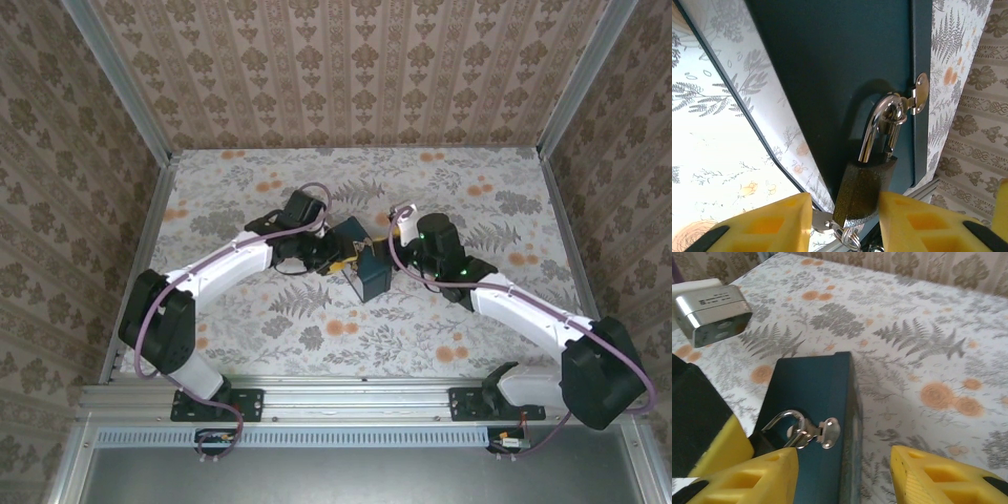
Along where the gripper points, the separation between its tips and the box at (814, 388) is 8.5 centimetres.
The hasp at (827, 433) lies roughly 6.1 centimetres from the fingertips.
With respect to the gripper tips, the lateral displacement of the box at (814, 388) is 2.3 centimetres left.
